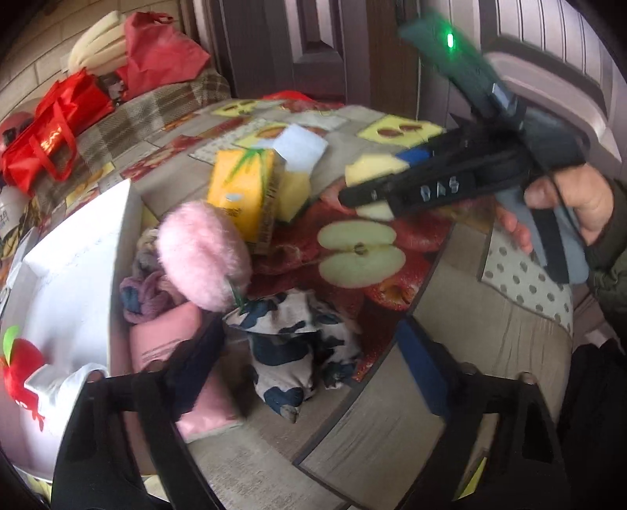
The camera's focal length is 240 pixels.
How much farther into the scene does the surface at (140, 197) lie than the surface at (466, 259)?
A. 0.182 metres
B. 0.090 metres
B.
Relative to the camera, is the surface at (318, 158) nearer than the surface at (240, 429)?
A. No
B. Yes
A.
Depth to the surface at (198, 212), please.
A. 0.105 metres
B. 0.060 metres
A.
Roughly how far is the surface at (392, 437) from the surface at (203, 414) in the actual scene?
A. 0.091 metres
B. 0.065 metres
A.
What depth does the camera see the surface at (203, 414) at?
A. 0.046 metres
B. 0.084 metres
B.
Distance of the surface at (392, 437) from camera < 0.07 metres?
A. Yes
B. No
B.
